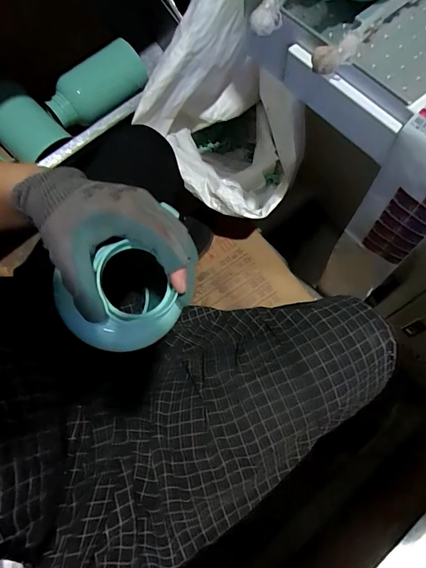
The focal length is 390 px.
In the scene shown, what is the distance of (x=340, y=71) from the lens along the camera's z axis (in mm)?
501

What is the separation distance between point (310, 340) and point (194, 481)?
0.20m

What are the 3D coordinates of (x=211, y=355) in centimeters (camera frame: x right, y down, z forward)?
(-0.2, 9.7, 52.7)

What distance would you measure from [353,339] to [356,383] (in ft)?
0.17

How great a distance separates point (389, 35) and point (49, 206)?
484 millimetres

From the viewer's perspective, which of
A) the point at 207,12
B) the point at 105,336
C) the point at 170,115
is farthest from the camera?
the point at 170,115

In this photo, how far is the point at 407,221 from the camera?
1.827 feet

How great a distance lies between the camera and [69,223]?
312 mm

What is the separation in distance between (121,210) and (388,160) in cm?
38.6

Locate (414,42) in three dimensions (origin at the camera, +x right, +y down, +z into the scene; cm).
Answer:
(25.6, -30.8, 49.3)

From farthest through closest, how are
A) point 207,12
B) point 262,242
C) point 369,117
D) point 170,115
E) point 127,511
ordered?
point 262,242 > point 170,115 > point 207,12 > point 369,117 > point 127,511

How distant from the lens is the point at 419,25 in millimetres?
504

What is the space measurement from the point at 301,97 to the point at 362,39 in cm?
11.0

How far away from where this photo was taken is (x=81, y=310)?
1.036ft

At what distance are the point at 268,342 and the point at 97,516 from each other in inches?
10.25

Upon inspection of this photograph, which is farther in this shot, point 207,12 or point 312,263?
point 312,263

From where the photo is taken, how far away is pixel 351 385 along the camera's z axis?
43.6 centimetres

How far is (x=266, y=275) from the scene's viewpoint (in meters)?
0.98

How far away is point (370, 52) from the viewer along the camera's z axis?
0.49 m

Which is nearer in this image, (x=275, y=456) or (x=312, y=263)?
(x=275, y=456)

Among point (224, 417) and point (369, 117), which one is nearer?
point (224, 417)

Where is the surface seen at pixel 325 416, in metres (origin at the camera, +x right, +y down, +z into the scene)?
(0.127, 0.149, 0.439)

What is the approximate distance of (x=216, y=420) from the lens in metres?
0.44
